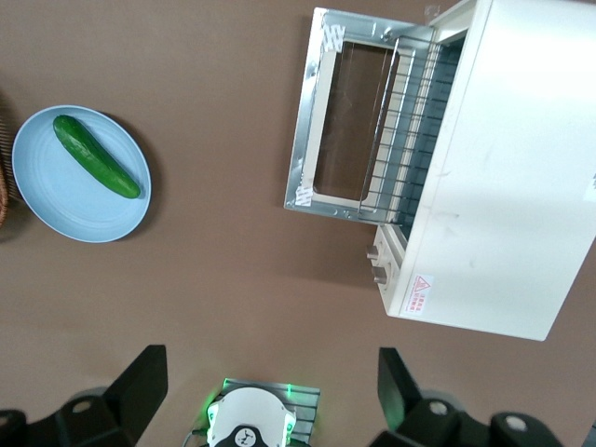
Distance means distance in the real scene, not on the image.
pixel 115,63 ↔ pixel 505,385 distance - 92.4 cm.
camera-to-pixel 115,63 distance - 54.1 cm.
pixel 211,292 distance to camera - 67.6 cm.
pixel 169,47 ↔ pixel 531,231 distance - 54.4 cm.
